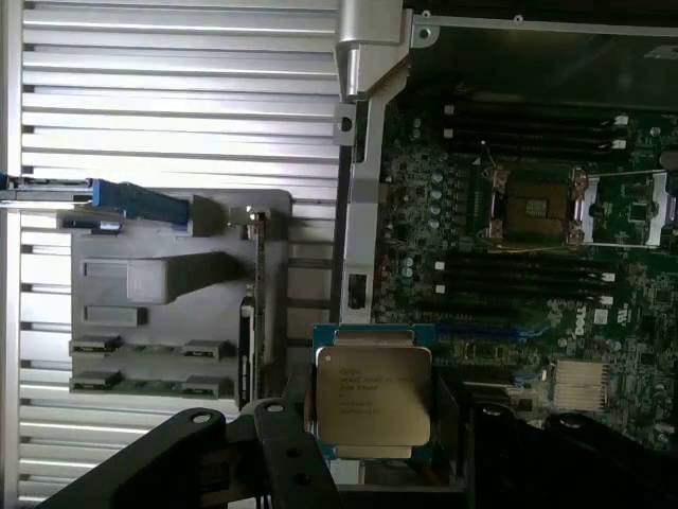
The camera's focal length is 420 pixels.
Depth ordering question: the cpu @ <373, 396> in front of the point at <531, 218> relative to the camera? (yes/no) Yes.
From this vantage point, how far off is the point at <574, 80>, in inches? 12.3 inches.
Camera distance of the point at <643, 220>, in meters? 0.374 meters.
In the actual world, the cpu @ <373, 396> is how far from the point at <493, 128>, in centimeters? 31.5 centimeters.
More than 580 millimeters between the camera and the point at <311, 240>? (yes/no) No.
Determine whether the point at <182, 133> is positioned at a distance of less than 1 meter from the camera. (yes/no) Yes.
